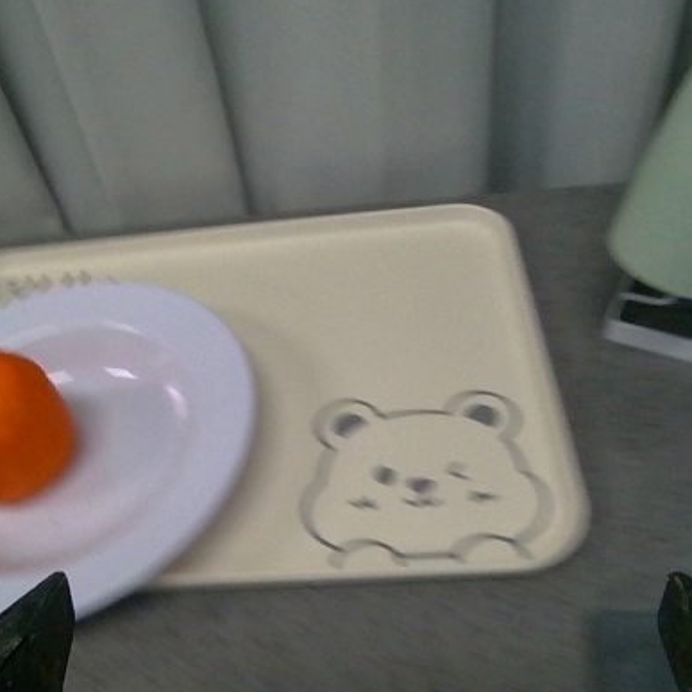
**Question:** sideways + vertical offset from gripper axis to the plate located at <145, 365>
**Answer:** 9.7 cm left, 11.0 cm down

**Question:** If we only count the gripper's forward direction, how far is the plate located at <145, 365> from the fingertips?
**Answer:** 31.5 cm

